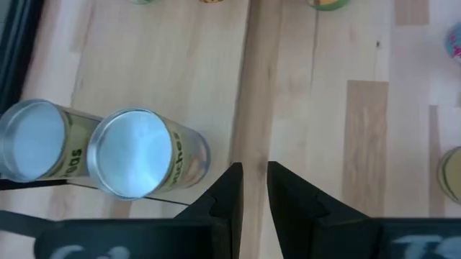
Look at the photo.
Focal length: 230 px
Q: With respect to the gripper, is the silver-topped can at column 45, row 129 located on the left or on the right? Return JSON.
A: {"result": "left"}
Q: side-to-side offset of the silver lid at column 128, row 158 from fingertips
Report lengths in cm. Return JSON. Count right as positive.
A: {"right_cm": -8.7}
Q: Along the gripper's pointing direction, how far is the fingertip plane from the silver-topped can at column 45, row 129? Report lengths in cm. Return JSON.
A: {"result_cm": 7.9}
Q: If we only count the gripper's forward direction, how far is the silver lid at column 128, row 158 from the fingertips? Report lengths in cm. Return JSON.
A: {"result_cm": 5.7}
